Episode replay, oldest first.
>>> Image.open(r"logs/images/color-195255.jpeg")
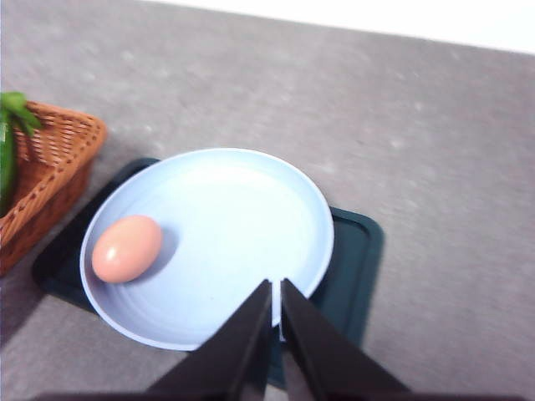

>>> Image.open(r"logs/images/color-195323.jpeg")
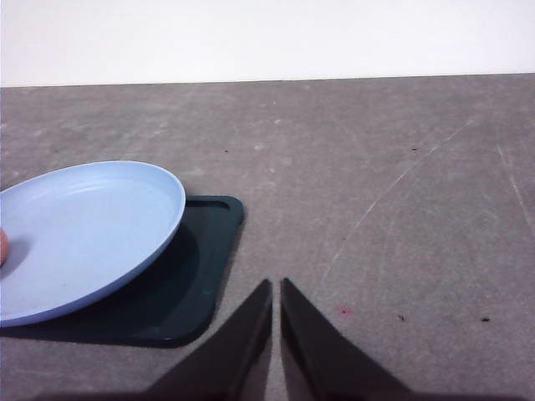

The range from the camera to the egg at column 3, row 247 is 0.290 meters.
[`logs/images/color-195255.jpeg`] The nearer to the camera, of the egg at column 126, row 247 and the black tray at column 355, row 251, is the egg.
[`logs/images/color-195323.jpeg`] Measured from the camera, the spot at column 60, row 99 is 0.666 meters away.
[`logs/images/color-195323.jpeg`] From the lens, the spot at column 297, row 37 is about 0.649 meters away.
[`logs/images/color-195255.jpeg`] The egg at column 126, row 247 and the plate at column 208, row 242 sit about 0.069 meters from each other.
